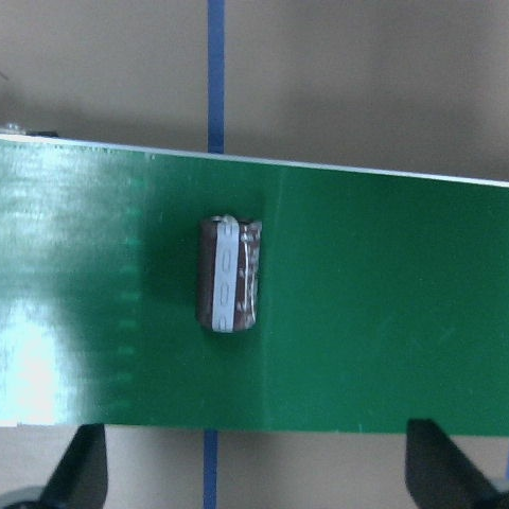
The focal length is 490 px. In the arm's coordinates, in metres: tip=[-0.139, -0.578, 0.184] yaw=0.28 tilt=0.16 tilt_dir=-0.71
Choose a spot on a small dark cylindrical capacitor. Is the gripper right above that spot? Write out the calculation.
Small dark cylindrical capacitor: pixel (228, 239)
Going straight down, the gripper lands at: (225, 336)
Error right in the picture ≈ 0.002 m
Error up in the picture ≈ 0.049 m
Picture right, in the arm's axes = (cos(yaw), sin(yaw)) = (cos(0.28), sin(0.28)) = (0.961, 0.276)
Picture up, in the arm's axes = (-sin(yaw), cos(yaw)) = (-0.276, 0.961)
Move = error right × picture right + error up × picture up = 0.002 × (0.961, 0.276) + 0.049 × (-0.276, 0.961) = (-0.012, 0.048) m
Target = tip + move = (-0.139, -0.578) + (-0.012, 0.048) = (-0.151, -0.530) m
Distance to move = √((-0.012)² + 0.048²) = 0.049 m
Lined up (within 0.02 m)? 0.049 ≥ 0.02, so no
